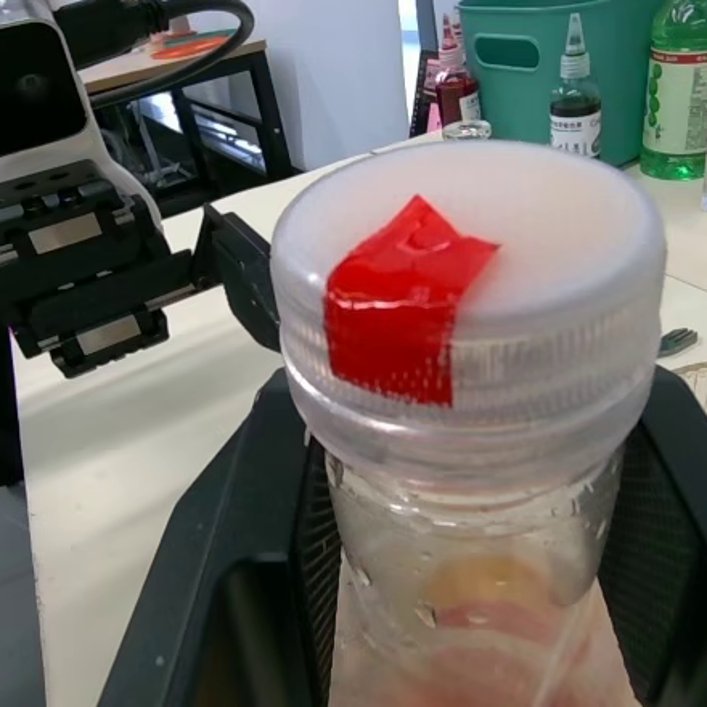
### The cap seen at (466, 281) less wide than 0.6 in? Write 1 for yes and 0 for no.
0

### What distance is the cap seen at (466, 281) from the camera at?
2.2 in

